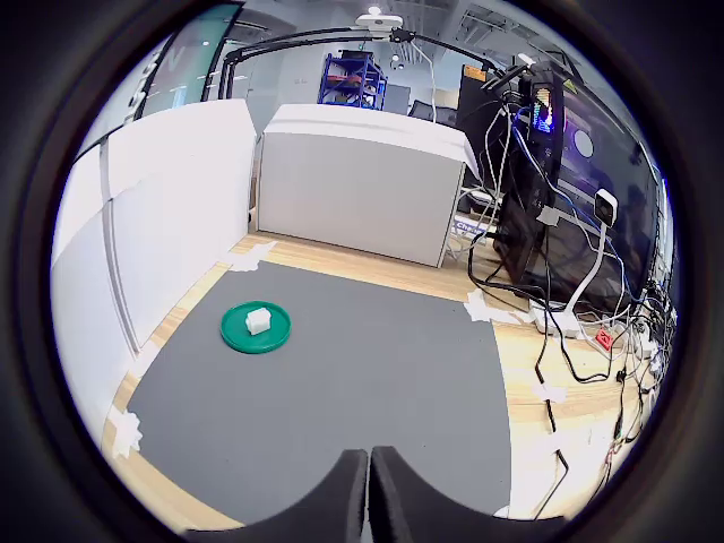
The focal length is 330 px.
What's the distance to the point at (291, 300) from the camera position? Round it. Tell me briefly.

Roughly 41 cm.

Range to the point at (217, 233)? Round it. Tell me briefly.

I'd say 44 cm.

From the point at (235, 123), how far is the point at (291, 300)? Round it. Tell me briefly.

Approximately 30 cm.

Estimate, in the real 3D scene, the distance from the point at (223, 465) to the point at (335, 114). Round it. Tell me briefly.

Straight line: 53 cm.

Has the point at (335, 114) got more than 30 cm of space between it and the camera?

Yes

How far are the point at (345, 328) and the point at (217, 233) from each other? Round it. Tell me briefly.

~25 cm

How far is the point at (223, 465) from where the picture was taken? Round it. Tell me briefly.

19 cm from the camera.

